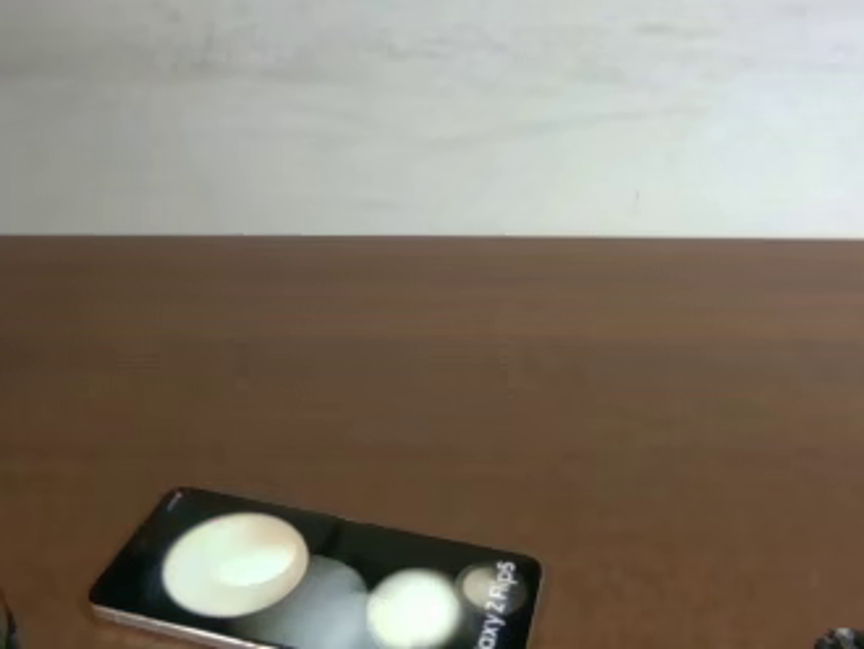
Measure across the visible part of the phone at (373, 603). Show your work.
Physical size ≈ 16.4 cm
Opposite edges: (120, 553), (528, 635)
Size in the image = √((528 − 120)² + (635 − 553)²) = 416 px
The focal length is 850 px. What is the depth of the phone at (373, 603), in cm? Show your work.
Depth = focal length × physical size / size in the image = 850 × 16.4 / 416 = 33.5 cm
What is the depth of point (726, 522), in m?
0.37
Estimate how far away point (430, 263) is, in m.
0.59
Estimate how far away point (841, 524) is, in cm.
36.4
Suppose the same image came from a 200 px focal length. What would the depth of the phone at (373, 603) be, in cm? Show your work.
Depth = focal length × physical size / size in the image = 200 × 16.4 / 416 = 7.9 cm
